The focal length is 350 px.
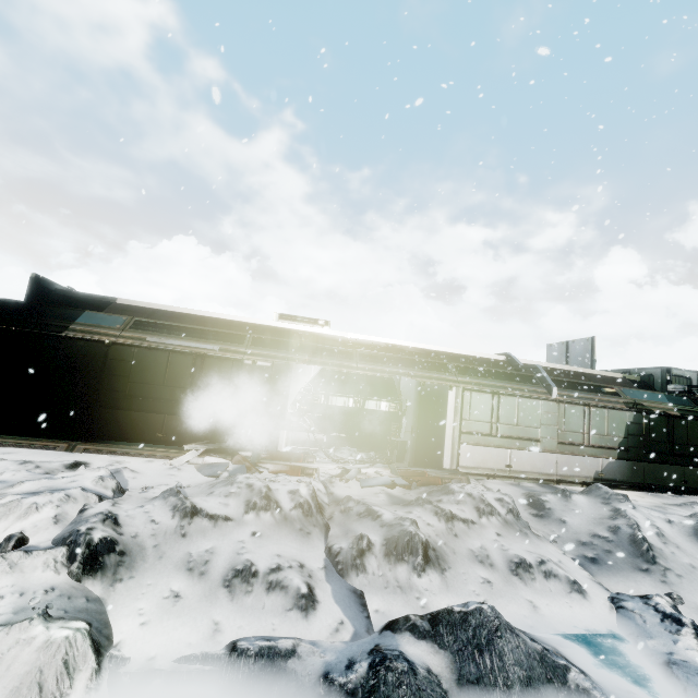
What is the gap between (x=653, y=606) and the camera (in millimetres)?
5777

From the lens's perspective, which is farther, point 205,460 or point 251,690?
point 205,460

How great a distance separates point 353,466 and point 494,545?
396 cm

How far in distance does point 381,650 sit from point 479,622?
1337 mm

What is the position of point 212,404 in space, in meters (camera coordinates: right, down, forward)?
(-3.95, 1.59, 10.07)

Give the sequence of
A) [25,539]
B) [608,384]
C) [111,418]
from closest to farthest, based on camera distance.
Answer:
[25,539] → [111,418] → [608,384]

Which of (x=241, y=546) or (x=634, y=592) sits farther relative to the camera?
(x=634, y=592)

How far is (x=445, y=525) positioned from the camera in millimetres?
6938

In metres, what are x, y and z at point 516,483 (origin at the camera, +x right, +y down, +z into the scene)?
(5.45, 4.38, 11.36)

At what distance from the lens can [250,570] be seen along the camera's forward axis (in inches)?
193

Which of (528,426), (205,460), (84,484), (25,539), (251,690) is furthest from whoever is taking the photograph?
(528,426)

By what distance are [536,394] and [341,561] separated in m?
9.79

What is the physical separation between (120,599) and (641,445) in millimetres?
15867

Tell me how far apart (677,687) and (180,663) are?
20.1 feet

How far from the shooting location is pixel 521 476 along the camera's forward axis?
11656 mm

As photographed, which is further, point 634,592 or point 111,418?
point 111,418

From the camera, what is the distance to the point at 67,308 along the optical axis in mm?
10672

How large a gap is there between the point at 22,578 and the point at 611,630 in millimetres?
8213

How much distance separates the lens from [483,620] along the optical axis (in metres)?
4.45

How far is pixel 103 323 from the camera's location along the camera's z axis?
1049cm

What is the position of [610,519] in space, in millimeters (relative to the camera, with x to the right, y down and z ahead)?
(6321, 4130, 8445)

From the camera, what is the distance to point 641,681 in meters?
4.70

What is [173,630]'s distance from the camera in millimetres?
4160
